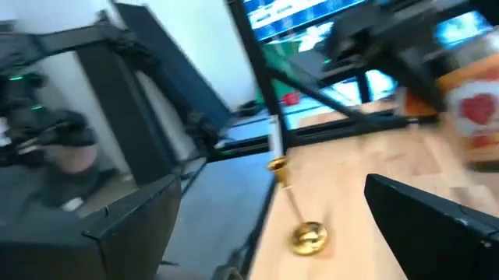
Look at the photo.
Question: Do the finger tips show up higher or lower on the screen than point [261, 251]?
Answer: Higher

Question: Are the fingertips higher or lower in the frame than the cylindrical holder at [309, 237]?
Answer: Higher

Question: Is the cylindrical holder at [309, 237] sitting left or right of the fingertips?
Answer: Right

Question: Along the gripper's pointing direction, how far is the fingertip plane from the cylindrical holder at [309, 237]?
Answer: 24.0cm

